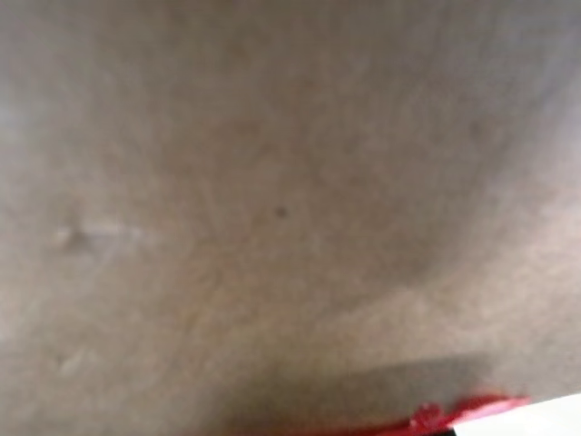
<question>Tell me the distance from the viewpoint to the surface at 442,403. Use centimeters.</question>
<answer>approximately 6.3cm</answer>
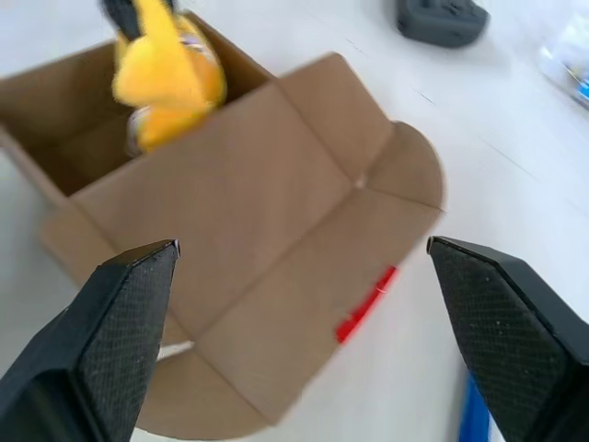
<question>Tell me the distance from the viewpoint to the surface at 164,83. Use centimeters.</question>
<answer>approximately 19.2cm</answer>
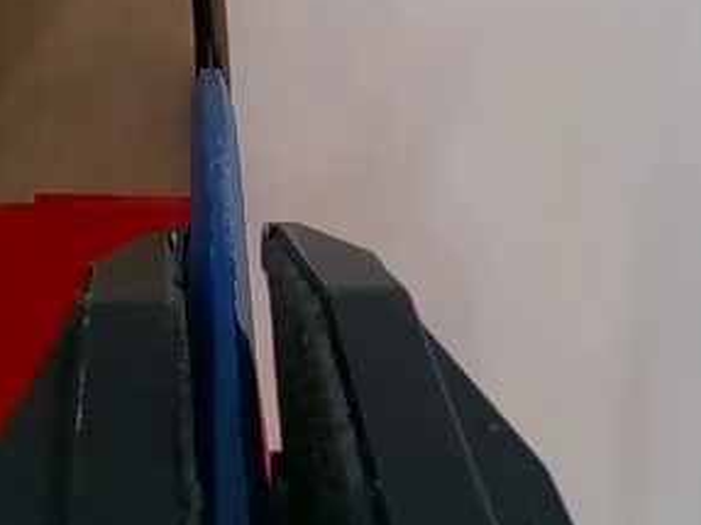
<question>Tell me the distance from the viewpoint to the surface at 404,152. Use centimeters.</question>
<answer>approximately 23.8cm</answer>
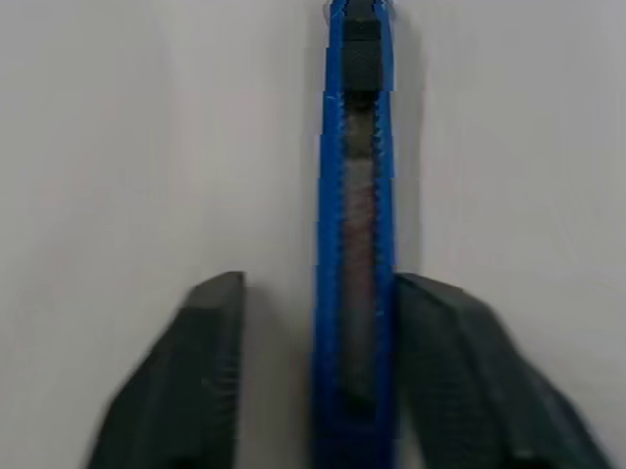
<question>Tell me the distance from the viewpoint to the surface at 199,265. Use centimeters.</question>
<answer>approximately 10.0cm</answer>
